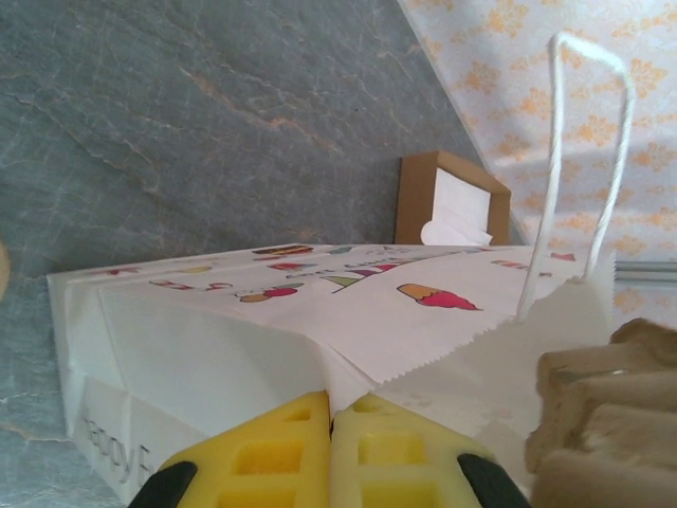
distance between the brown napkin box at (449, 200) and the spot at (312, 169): 237 mm
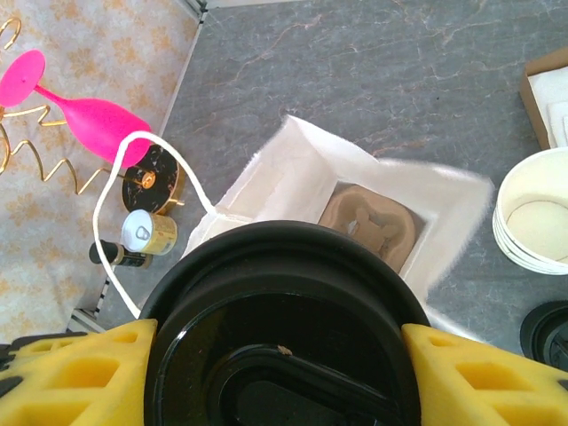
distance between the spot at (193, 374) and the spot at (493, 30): 570 mm
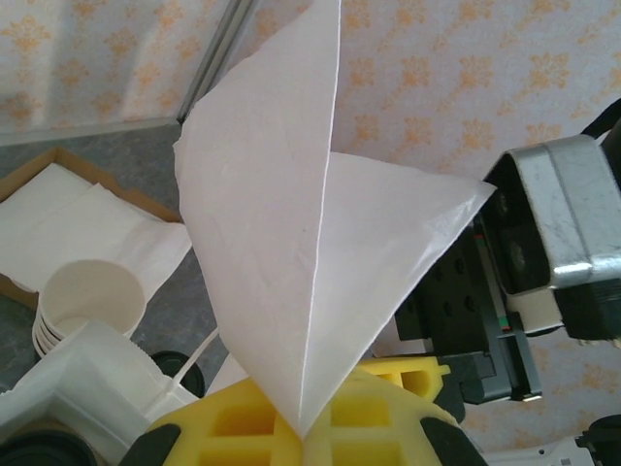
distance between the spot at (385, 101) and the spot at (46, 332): 586 mm
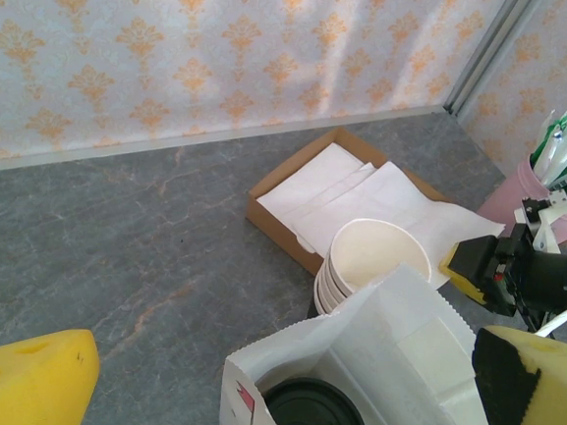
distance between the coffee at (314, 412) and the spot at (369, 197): 362 mm
